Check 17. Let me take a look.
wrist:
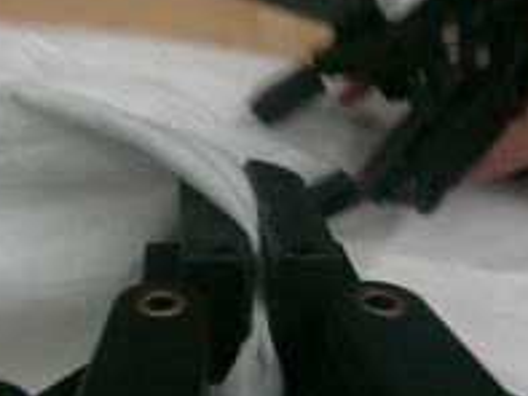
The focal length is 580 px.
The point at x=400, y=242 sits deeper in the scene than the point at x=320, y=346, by 21 centimetres.
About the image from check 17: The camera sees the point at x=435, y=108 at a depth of 26 centimetres.
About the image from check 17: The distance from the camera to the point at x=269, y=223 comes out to 9 centimetres.
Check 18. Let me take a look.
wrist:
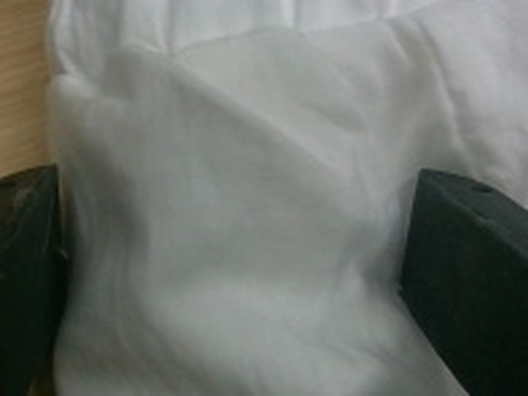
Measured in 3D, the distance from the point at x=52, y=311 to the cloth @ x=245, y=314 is 3 centimetres.
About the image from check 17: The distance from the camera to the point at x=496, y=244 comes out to 30 centimetres.
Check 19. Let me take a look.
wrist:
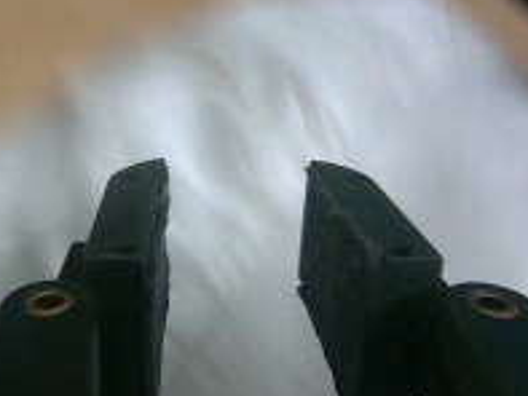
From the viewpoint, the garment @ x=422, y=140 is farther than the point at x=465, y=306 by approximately 25 centimetres.
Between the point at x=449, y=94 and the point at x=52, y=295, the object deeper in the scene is the point at x=449, y=94.
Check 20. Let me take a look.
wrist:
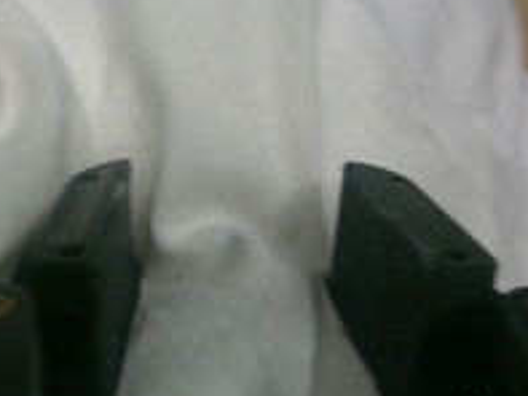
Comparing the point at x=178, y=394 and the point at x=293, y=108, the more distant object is the point at x=293, y=108.
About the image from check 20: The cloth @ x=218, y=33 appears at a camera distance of 16 centimetres.
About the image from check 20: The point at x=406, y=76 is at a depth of 19 centimetres.
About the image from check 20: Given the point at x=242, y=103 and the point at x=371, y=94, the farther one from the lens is the point at x=371, y=94.
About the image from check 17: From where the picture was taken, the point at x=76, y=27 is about 38 centimetres away.
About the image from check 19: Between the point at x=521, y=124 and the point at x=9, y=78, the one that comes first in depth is the point at x=9, y=78.
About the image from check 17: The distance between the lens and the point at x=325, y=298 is 8 centimetres.
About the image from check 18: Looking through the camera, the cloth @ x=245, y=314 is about 9 centimetres away.
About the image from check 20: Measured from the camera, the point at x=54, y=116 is 13 centimetres away.
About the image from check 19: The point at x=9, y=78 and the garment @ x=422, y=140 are 21 centimetres apart.
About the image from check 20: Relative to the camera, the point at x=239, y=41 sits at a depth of 16 centimetres.
